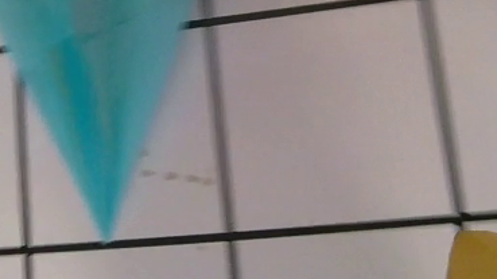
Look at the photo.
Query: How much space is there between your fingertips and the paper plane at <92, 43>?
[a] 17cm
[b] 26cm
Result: [a] 17cm
